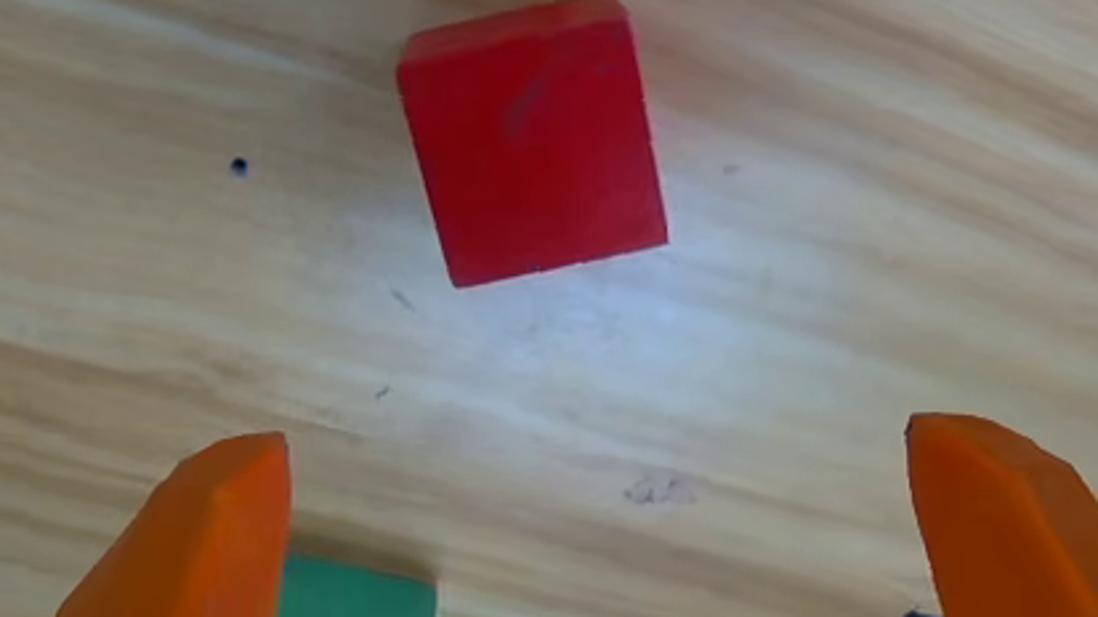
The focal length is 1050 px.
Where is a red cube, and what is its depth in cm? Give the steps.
Pixel: (530, 142)
Edge pixels: (421, 166), (646, 114)
Size in pixels = √((646 − 421)² + (166 − 114)²) = 231 px
Actual size ≈ 3.9 cm
Distance from the camera = focal length × actual size / size in pixels = 1050 × 3.9 / 231 = 17.7 cm
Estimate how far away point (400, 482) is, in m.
0.251
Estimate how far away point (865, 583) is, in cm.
27.0
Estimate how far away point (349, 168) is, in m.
0.217
